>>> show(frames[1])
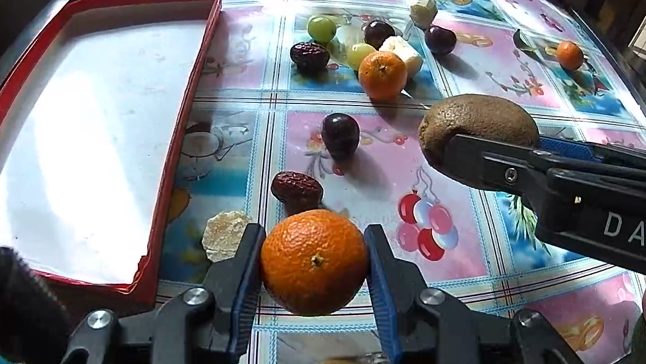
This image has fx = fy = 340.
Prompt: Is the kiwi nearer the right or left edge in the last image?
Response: right

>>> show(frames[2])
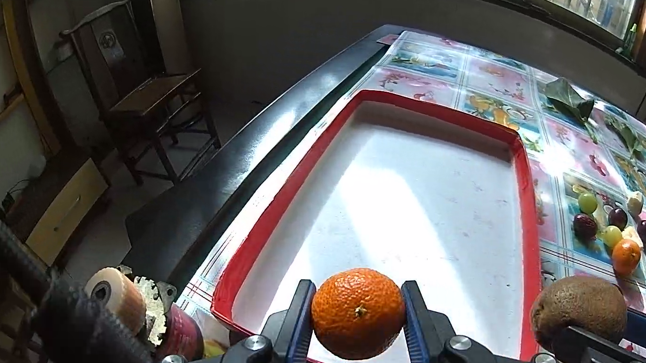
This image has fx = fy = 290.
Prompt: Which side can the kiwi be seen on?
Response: right

